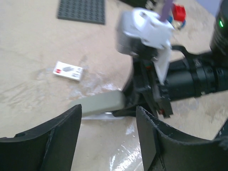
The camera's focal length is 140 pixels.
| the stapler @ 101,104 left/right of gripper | left |
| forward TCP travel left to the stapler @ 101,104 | 4.5 centimetres |
